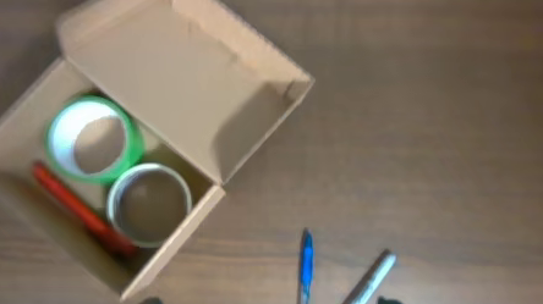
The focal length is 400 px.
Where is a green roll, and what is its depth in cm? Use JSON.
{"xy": [96, 147], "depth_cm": 46.5}
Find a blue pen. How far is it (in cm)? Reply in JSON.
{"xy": [307, 246], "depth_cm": 45.8}
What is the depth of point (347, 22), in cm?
50.3
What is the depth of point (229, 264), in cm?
45.6
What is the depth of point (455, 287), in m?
0.468
